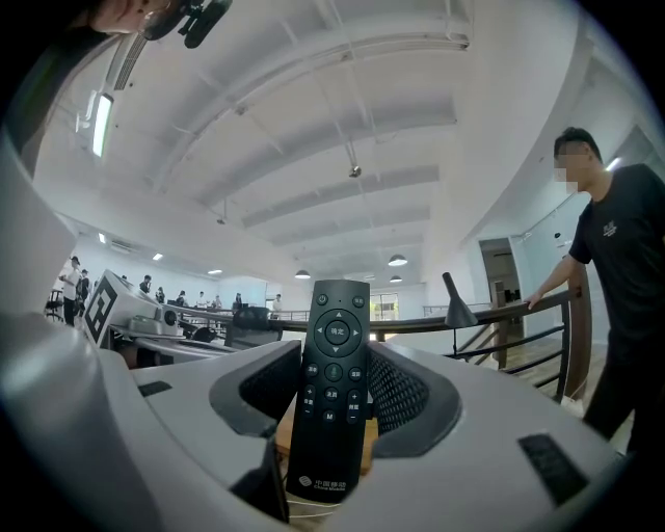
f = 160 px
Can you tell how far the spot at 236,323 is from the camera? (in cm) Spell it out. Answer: one hundred ten centimetres
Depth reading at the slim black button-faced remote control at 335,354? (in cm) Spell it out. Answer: nine centimetres
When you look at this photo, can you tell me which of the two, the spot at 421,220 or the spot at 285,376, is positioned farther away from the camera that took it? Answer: the spot at 421,220
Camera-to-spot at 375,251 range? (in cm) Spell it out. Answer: five hundred seventy-seven centimetres
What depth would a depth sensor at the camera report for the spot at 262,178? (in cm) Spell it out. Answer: two hundred eighty-seven centimetres
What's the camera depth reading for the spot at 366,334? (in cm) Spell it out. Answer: ten centimetres
